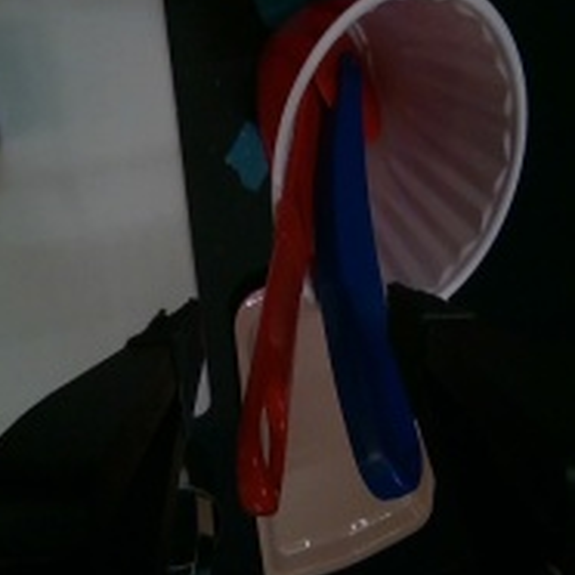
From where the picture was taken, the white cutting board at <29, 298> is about 27.2 centimetres away.
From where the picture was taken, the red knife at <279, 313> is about 15.2 centimetres away.
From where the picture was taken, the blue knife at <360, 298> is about 18.5 centimetres away.
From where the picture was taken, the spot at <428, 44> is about 22.1 centimetres away.
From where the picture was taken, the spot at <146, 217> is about 27.6 centimetres away.
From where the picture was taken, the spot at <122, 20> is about 23.4 centimetres away.
